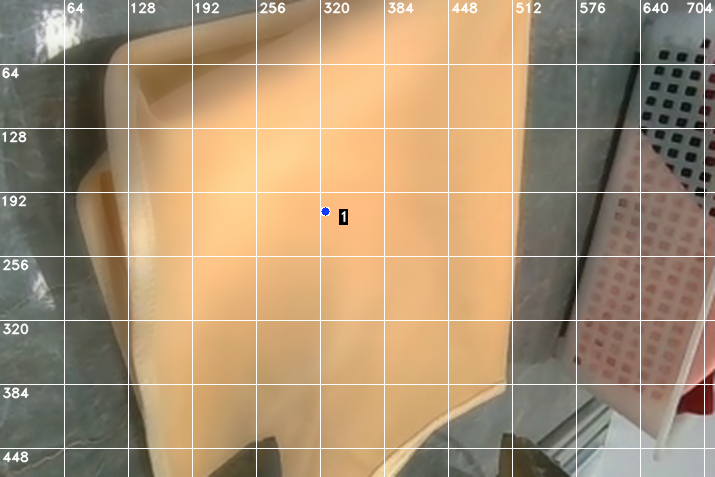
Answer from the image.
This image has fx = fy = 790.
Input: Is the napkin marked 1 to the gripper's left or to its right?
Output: left
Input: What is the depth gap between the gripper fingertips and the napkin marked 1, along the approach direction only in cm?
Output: 14.9
